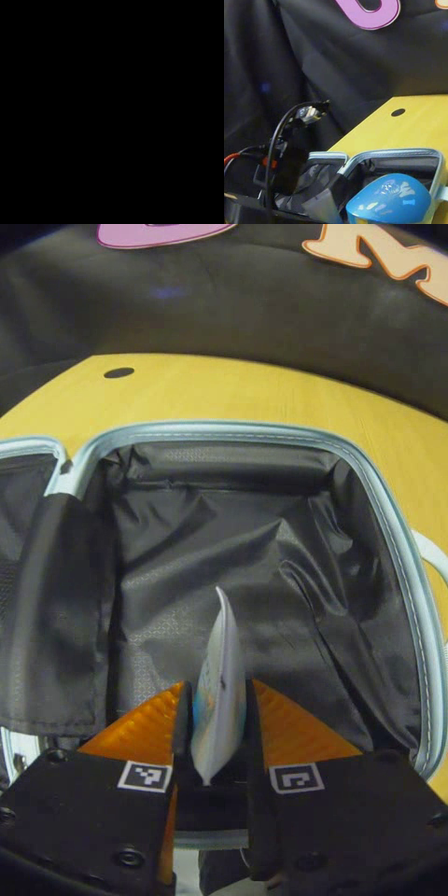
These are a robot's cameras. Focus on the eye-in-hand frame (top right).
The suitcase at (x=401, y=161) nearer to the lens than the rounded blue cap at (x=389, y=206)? No
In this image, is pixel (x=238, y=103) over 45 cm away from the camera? Yes
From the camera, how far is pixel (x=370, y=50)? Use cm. 83.2 cm
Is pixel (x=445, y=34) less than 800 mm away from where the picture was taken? Yes
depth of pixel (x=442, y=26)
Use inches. 23.2 in
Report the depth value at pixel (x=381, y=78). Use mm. 874 mm
